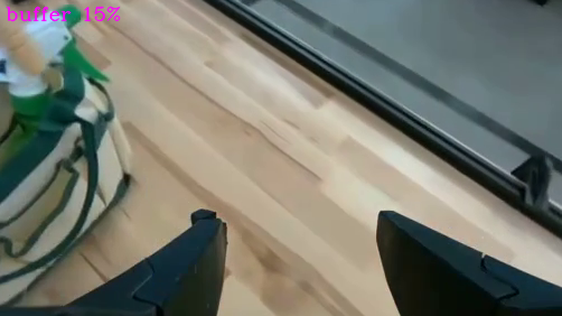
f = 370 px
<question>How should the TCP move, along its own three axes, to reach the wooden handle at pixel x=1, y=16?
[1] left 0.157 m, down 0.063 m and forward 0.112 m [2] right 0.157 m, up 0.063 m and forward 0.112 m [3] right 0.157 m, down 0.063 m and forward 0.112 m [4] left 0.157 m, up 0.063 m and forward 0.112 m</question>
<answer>4</answer>
